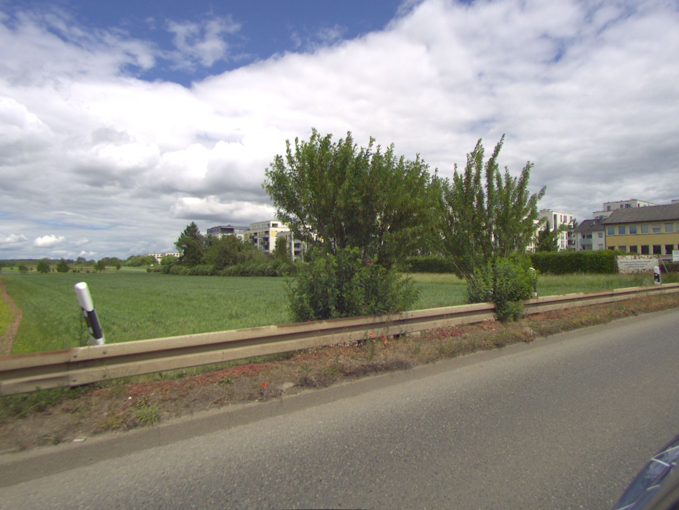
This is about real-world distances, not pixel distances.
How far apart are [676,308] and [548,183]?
6.49 metres

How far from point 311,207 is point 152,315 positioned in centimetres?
1514

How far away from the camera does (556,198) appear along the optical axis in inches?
384

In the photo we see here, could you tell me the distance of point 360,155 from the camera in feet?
19.1

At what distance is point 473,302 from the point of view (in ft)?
23.2

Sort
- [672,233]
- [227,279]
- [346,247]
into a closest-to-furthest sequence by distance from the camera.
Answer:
1. [346,247]
2. [227,279]
3. [672,233]

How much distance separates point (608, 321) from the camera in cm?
893

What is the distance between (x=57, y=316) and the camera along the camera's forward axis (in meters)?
18.8

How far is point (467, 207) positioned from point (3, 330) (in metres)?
19.8

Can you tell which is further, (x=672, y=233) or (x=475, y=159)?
(x=672, y=233)

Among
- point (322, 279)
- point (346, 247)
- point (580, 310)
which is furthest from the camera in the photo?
point (580, 310)

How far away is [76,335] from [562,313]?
15.1m

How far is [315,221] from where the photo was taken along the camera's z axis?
6021mm

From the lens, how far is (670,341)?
25.0ft

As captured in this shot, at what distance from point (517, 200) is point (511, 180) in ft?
1.89

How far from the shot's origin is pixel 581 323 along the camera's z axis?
327 inches

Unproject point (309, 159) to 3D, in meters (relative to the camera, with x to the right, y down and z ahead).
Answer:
(-0.43, -1.30, 5.95)

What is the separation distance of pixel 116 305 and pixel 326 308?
23.6m

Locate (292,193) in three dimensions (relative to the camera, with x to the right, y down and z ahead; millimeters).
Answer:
(-714, -896, 6323)

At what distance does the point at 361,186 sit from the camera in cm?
590

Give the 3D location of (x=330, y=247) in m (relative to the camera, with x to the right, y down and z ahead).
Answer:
(-0.14, -0.10, 6.11)

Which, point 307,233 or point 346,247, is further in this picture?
point 307,233

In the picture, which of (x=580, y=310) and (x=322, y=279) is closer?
(x=322, y=279)
